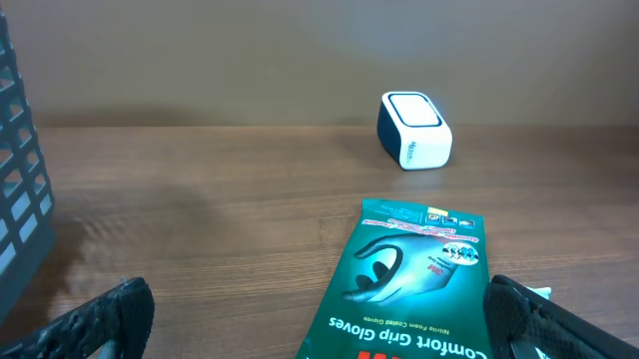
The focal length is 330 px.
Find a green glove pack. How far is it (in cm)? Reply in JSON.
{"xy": [400, 312], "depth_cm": 25.6}
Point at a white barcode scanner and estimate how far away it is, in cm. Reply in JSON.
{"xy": [413, 130], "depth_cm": 48.0}
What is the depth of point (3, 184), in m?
0.234
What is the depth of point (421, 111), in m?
0.514
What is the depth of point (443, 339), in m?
0.233
